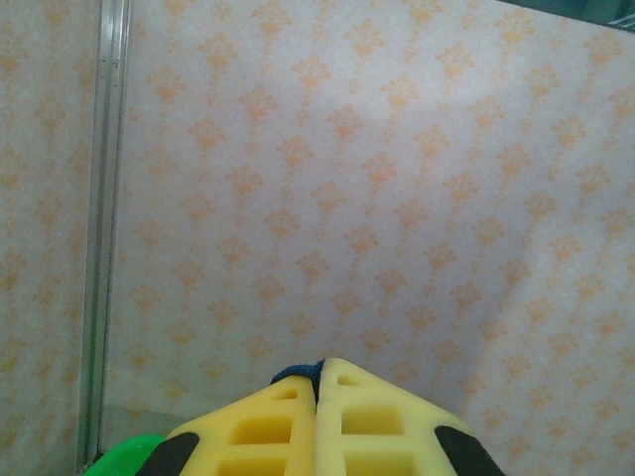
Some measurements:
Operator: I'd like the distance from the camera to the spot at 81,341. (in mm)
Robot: 679 millimeters
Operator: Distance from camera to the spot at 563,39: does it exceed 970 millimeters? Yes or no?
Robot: no
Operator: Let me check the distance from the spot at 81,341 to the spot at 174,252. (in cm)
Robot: 22.8 centimeters
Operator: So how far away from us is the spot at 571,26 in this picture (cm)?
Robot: 57.9 centimeters
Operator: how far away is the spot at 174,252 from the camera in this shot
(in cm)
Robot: 67.5 centimeters
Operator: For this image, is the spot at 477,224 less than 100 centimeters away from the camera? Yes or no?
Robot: yes
